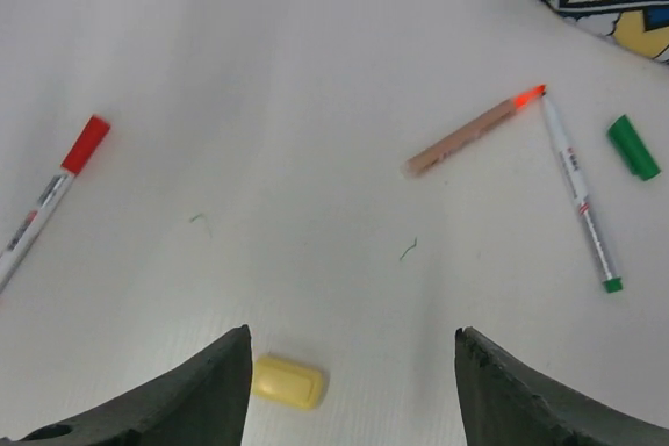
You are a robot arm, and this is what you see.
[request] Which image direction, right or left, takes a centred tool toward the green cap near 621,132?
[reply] right
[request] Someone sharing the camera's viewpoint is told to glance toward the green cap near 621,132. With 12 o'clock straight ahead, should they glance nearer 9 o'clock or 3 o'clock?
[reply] 3 o'clock
